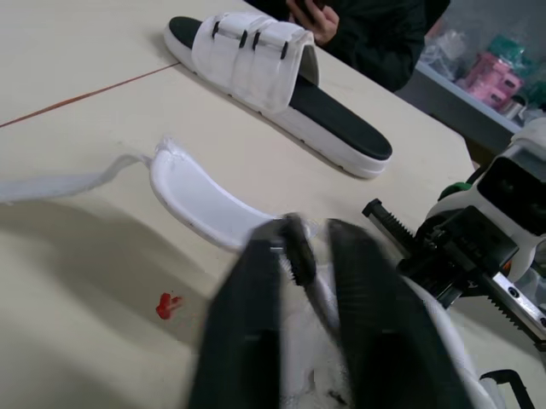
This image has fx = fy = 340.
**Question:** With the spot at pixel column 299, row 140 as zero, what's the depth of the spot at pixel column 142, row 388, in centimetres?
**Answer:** -22.0

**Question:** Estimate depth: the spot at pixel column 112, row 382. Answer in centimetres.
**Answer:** 12.7

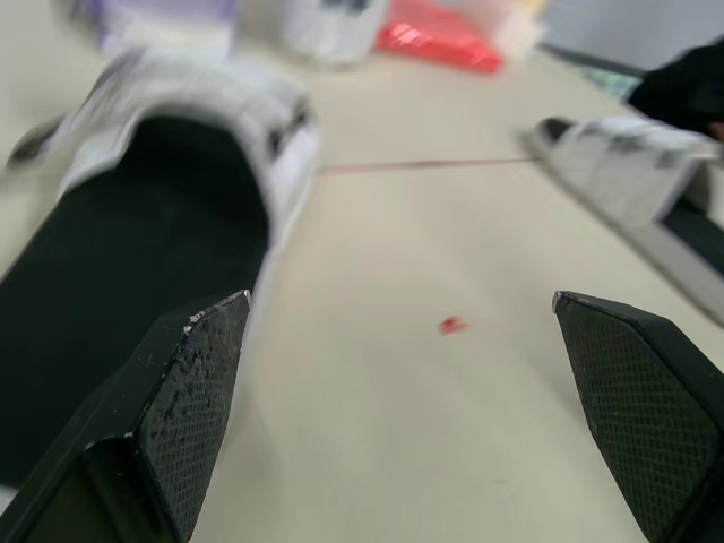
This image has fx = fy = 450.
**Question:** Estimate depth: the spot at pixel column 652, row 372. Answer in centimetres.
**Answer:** 6.8

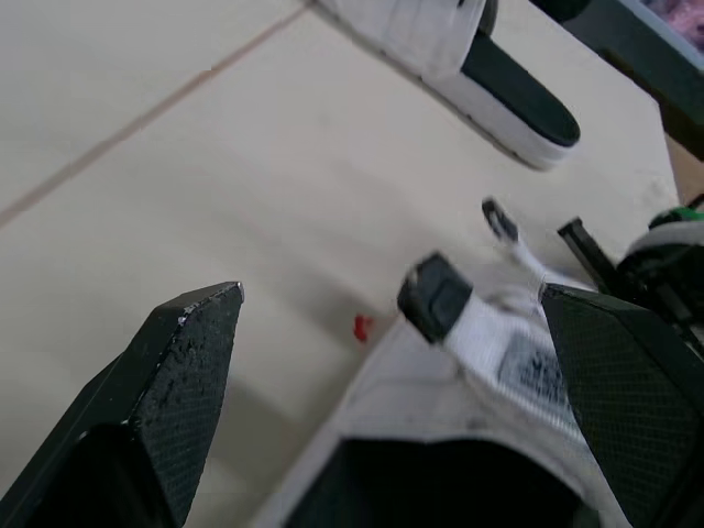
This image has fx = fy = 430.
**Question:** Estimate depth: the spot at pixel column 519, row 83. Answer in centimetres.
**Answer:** 36.4

